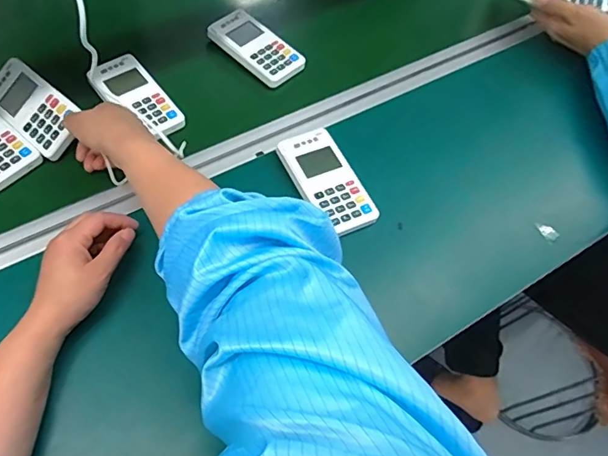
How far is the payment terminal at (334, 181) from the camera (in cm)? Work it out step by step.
Endpoints: (295, 136), (356, 230)
Actual size ≈ 13.6 cm
Size in pixels = √((356 − 295)² + (230 − 136)²) = 112 px
Focal length ≈ 480 px
Distance from the camera = focal length × actual size / size in pixels = 480 × 13.6 / 112 = 58.3 cm
